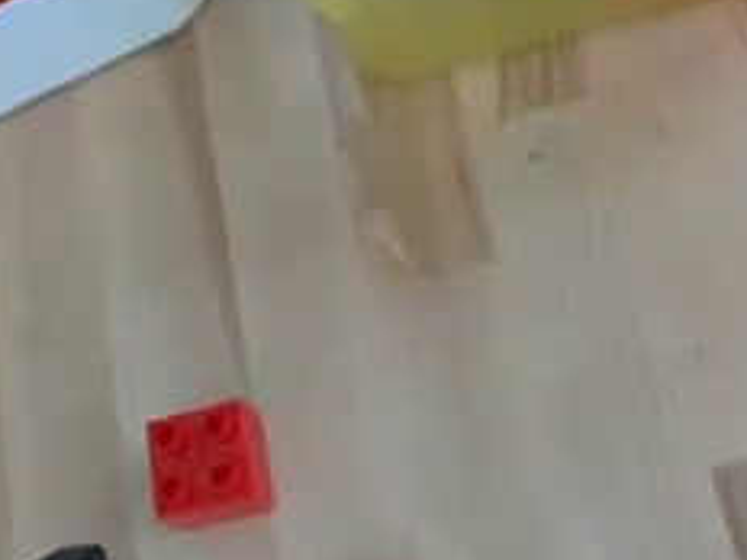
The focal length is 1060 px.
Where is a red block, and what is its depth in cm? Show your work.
Pixel: (207, 461)
Edges: (150, 475), (267, 454)
Apparent size = sqrt((267 - 150)^2 + (475 - 454)^2) = 119 px
Actual size ≈ 3.6 cm
Depth = focal length * actual size / apparent size = 1060 * 3.6 / 119 = 32.1 cm
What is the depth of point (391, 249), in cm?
34.3
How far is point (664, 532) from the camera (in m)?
0.298
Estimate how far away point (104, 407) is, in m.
0.353
